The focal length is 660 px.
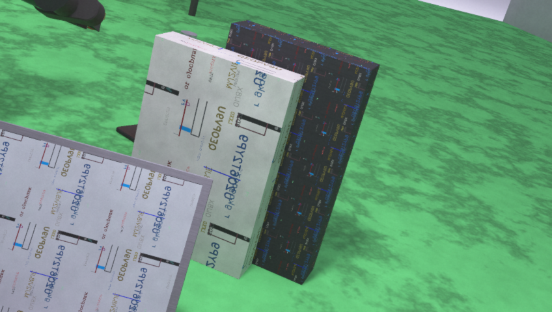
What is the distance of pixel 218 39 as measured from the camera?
7.439 ft

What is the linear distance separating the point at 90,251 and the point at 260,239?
12.05 inches

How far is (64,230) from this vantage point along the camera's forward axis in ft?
2.262

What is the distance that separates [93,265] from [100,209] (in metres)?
0.058

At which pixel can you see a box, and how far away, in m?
[219, 136], 0.859 m

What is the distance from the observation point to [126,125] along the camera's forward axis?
4.267ft

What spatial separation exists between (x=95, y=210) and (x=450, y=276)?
630mm

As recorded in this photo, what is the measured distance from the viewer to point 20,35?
5.600ft

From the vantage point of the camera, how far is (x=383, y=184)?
1397 mm

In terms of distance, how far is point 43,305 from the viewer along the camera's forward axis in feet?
2.226

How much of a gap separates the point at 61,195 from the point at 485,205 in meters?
1.014

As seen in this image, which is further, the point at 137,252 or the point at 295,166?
the point at 295,166

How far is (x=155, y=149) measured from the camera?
0.893m

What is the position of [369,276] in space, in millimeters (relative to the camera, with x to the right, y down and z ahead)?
(143, 185, 1013)

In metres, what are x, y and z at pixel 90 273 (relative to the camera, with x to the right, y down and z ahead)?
(-0.192, 0.122, 0.685)

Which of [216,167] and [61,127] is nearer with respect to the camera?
[216,167]

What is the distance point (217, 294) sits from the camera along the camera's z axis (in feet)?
2.833

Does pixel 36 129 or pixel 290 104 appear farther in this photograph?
pixel 36 129
